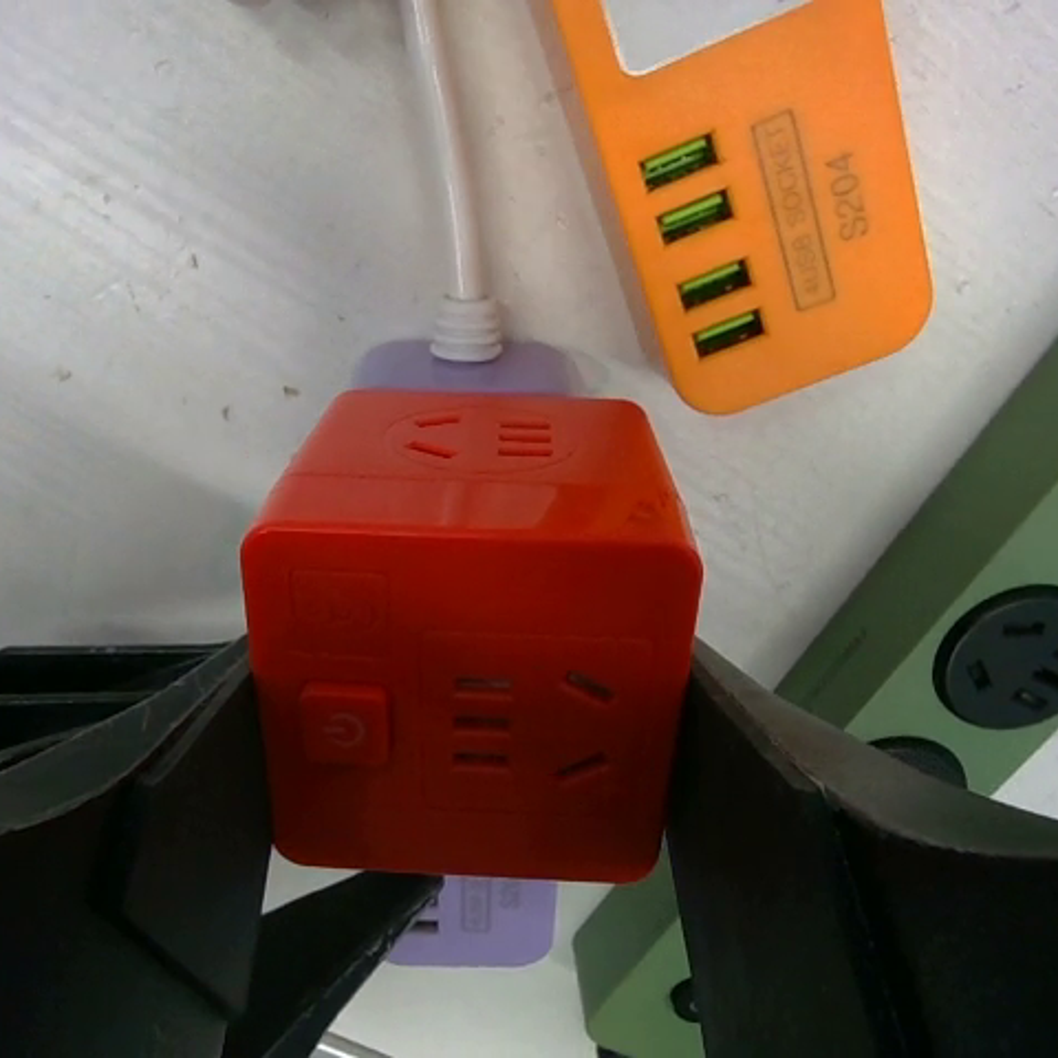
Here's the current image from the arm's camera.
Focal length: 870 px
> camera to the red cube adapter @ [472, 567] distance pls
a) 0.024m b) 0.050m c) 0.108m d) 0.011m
c)
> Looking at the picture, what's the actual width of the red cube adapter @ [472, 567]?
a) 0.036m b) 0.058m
b)
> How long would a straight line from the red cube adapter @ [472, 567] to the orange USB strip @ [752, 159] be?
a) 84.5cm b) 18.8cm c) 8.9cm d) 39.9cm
c)
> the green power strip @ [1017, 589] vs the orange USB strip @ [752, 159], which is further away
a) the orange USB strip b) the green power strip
b)
